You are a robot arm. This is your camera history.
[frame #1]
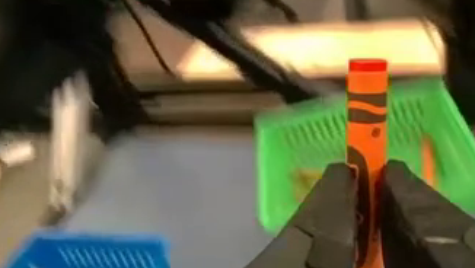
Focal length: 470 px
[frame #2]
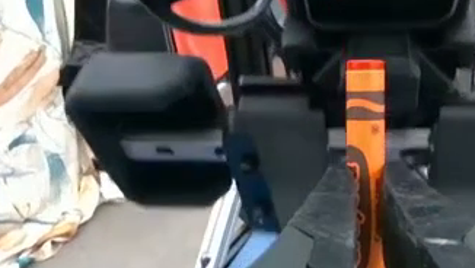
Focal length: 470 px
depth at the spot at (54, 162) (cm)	200
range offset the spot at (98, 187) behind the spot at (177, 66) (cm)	201
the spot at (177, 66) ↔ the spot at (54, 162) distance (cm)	197
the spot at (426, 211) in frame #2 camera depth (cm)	8
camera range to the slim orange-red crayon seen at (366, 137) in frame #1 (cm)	10
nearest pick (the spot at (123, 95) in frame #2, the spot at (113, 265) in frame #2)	spot at (123, 95) in frame #2
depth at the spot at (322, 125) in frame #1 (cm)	39
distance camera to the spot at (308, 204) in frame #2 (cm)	8
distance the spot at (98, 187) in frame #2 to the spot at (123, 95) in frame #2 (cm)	210
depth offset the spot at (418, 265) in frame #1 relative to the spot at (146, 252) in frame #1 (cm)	-26
